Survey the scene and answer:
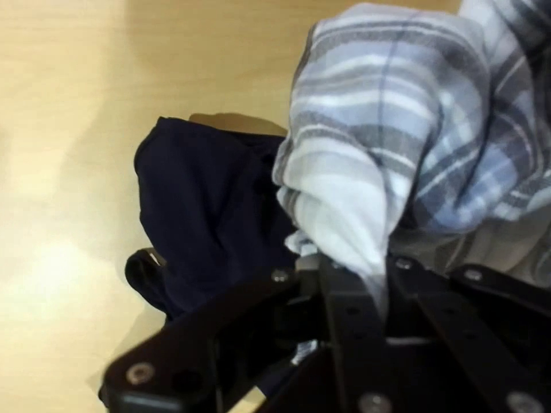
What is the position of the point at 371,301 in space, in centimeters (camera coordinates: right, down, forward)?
(2.3, 2.3, 10.1)

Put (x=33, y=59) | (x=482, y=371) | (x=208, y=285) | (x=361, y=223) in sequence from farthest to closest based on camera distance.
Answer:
1. (x=33, y=59)
2. (x=208, y=285)
3. (x=361, y=223)
4. (x=482, y=371)

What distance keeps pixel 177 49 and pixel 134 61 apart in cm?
4.2

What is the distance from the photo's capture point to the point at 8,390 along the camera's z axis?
0.417 meters

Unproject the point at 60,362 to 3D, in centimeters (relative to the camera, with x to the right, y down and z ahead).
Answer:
(-21.3, 15.4, 41.5)

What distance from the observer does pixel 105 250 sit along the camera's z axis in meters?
0.410

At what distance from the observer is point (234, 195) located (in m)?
0.313

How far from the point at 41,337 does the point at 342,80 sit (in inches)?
16.04

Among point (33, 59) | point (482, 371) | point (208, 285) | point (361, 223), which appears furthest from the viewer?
point (33, 59)

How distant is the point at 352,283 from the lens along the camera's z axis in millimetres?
118

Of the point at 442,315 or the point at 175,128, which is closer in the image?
the point at 442,315

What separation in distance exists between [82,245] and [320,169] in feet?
1.113

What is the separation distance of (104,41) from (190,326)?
1.252 ft

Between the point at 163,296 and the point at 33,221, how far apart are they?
0.155 meters

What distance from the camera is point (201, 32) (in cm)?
40.0

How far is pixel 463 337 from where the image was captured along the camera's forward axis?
0.088 m

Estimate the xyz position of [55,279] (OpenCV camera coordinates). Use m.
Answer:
(-0.215, 0.072, 0.411)

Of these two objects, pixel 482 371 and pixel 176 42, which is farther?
pixel 176 42

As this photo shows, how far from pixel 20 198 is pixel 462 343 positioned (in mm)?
431

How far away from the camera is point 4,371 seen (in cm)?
41.6

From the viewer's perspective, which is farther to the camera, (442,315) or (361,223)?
(361,223)

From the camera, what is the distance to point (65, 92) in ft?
1.319

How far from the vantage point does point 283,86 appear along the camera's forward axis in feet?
1.323
